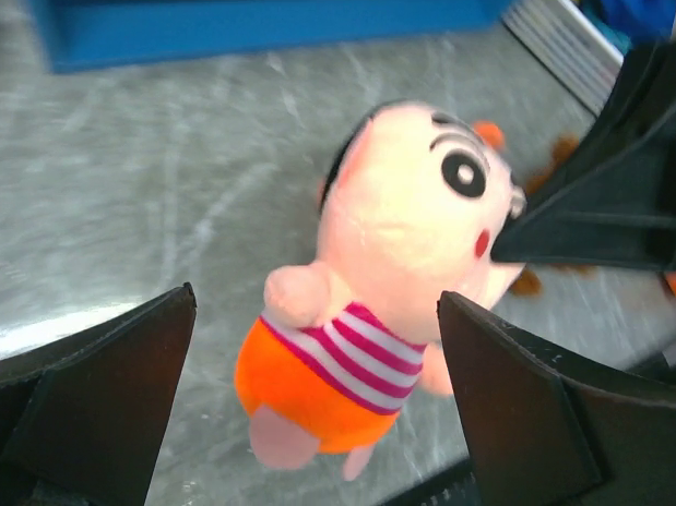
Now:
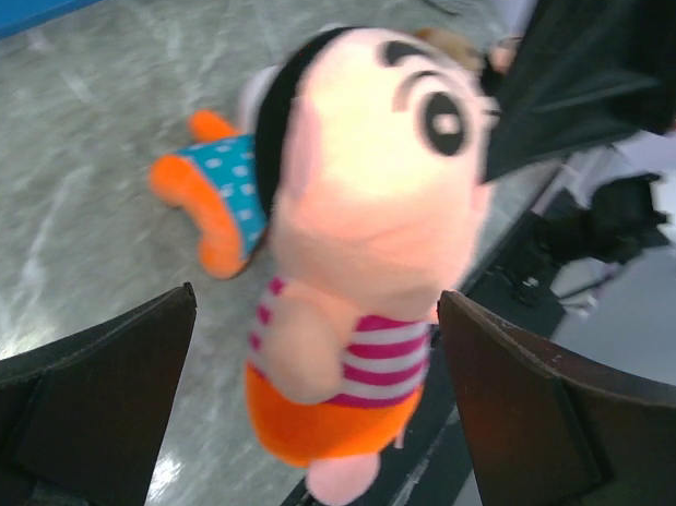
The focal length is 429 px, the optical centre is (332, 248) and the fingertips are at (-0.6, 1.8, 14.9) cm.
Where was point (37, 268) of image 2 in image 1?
[207, 229]
